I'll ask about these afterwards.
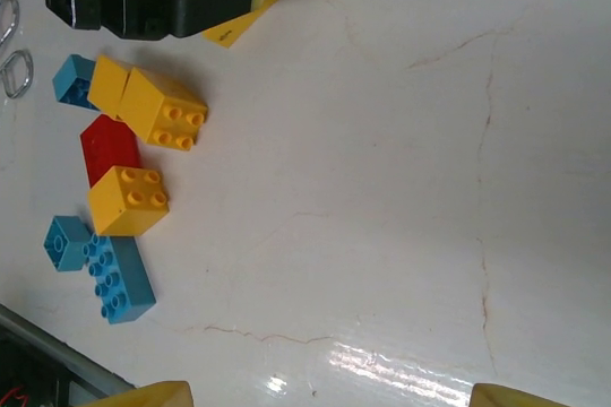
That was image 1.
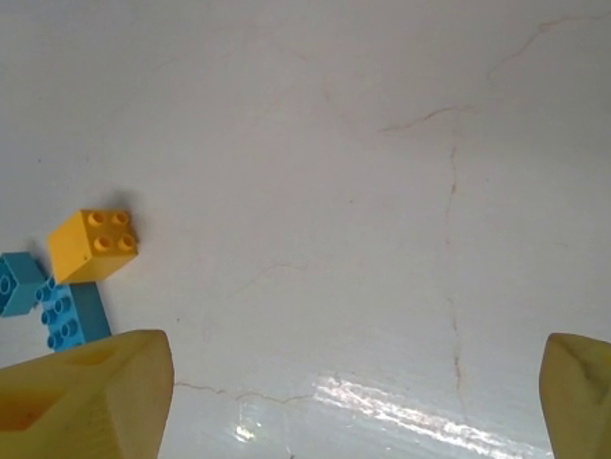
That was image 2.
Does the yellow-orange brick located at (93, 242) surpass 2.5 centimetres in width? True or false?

true

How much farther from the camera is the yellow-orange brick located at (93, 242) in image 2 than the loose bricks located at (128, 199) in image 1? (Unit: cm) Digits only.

4.2

